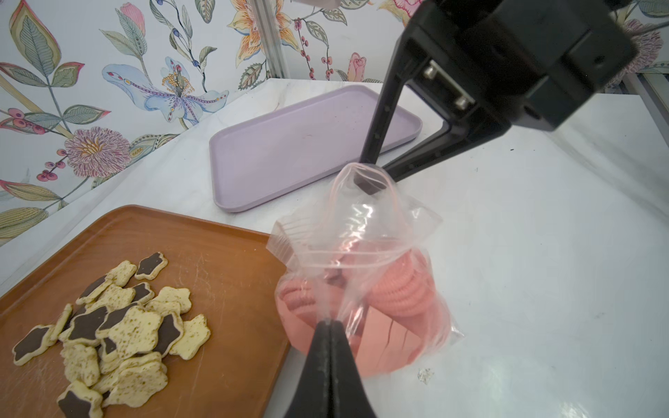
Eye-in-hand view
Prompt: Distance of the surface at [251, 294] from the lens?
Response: roughly 8.3 inches

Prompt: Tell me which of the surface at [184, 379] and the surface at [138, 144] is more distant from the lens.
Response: the surface at [138, 144]

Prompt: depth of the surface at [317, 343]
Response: roughly 3.2 inches

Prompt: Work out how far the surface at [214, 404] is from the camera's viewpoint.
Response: roughly 6.3 inches

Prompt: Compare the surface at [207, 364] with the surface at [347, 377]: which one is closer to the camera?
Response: the surface at [347, 377]

